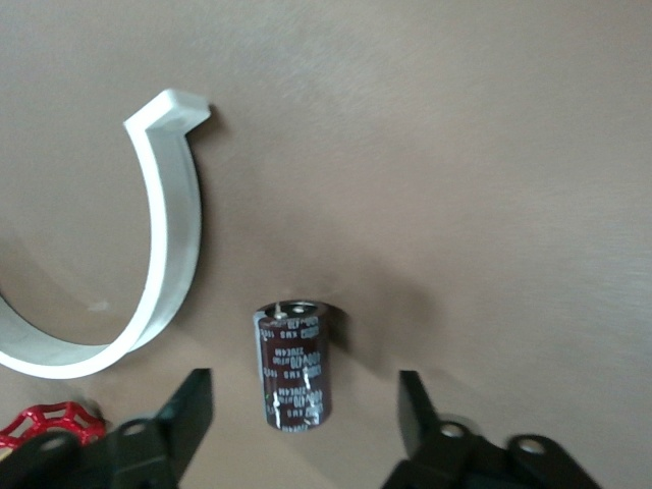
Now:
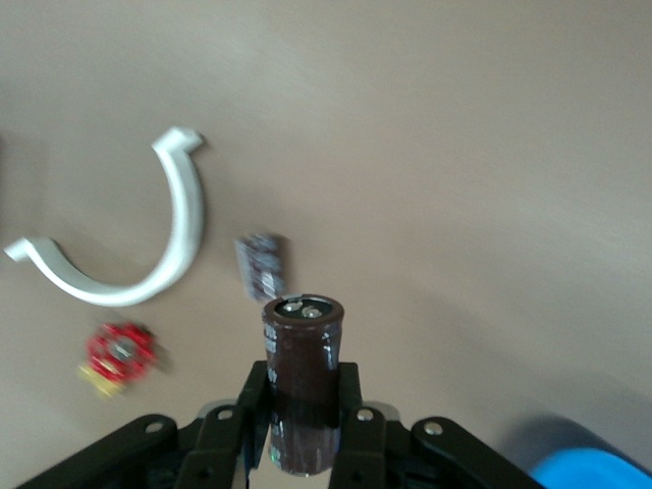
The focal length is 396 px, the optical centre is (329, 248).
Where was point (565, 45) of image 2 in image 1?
out of view
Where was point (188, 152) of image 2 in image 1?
[185, 133]
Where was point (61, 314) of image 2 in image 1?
out of view
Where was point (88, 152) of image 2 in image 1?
[31, 122]
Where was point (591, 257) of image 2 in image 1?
out of view
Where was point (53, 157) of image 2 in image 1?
out of view
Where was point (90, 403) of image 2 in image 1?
out of view
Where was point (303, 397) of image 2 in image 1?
moved
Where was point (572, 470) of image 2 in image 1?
out of view
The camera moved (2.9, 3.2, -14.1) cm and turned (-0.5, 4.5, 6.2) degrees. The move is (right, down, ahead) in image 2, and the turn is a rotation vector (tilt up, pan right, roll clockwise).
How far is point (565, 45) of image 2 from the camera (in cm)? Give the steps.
Match in image 1: out of view, so can't triangulate
Depth by eye ≈ 24.9 cm
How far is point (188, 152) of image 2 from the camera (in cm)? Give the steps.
Match in image 1: (185, 133)
Lens distortion: small
With the camera's turn undone = (185, 133) rotated by (0.5, -4.5, -6.2) degrees = (136, 144)
Disparity in x = 136 − 188 = -52 px
Pixels from centre = 136 − 329 = -193 px
Depth = (focal length × move right − pixels from centre × move ahead) / disparity = (396 × 2.9 − (-193) × (-14.1)) / (-52) = (1148.4 − 2721.3) / (-52) = -1572.9 / (-52) = 30.2 cm
